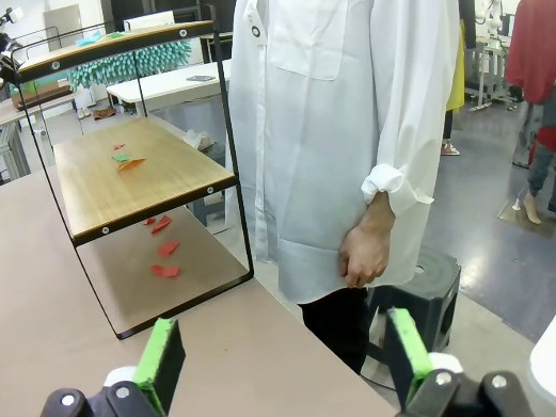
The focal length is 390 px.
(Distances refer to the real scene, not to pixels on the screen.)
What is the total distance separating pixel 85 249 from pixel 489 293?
1.628 meters

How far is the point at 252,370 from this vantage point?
402mm

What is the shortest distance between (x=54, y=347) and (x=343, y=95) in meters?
0.535

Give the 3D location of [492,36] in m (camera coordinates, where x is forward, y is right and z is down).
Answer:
(3.613, 2.463, -1.965)

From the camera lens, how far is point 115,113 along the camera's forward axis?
5.137 metres

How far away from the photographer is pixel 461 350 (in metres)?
1.304

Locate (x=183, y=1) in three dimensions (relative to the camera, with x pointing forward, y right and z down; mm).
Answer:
(5844, -1618, -3586)

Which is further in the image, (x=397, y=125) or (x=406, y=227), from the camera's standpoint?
(x=406, y=227)

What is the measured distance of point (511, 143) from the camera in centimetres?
300.6

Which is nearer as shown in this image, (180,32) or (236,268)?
(180,32)

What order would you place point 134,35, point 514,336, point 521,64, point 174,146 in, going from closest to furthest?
point 134,35 → point 174,146 → point 514,336 → point 521,64

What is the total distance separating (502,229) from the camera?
1943 millimetres

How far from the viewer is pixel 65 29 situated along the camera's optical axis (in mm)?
4948

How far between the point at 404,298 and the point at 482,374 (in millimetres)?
515

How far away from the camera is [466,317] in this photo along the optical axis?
1451 mm

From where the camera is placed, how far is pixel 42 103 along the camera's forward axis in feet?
6.413

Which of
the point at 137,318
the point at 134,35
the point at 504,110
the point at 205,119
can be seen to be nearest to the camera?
the point at 134,35

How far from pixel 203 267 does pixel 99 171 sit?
211 millimetres

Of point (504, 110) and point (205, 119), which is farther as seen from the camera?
point (504, 110)

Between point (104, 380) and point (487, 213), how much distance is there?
2.260m

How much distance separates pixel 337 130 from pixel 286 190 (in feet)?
0.453

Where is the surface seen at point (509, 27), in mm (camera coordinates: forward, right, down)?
(3539, 2699, -2106)

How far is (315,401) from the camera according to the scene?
1.186 ft
